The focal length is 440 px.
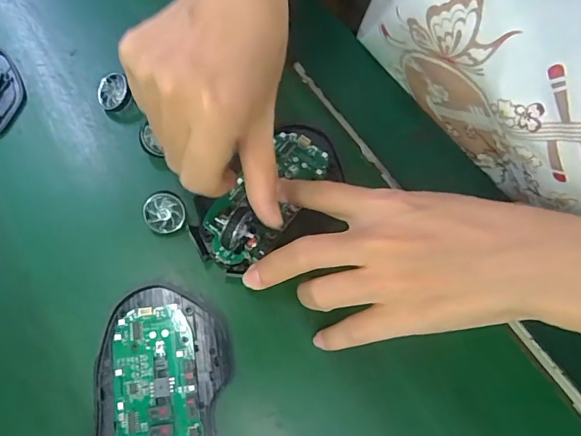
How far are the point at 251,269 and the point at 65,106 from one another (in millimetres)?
181

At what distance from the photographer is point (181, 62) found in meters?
0.189

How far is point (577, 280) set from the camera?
0.199 m

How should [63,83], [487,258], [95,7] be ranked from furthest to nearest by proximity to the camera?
[95,7] > [63,83] > [487,258]

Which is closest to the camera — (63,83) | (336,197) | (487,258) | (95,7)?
(487,258)

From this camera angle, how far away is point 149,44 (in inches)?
7.65

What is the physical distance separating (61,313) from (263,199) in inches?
5.58

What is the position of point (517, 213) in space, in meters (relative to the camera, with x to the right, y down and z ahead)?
(0.104, -0.002, 0.221)

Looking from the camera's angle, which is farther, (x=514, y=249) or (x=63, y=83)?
(x=63, y=83)

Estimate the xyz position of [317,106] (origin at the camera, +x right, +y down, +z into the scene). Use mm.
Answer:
(20, -88, 354)

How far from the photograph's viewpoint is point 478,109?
0.261m

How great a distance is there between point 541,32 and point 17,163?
30.6 cm

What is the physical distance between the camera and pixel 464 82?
25.2 centimetres

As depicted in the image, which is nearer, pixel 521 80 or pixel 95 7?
pixel 521 80

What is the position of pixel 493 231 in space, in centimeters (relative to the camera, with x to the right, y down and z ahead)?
(9.0, 0.6, 21.3)

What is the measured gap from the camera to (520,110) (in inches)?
9.24

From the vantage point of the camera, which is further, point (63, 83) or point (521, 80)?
point (63, 83)

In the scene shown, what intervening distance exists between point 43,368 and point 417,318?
0.204 m

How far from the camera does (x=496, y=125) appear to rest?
256 millimetres

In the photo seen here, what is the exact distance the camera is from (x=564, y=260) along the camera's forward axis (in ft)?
0.667

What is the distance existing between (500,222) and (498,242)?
12 millimetres

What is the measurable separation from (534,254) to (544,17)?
10.5 cm

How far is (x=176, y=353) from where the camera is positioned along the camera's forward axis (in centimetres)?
24.2
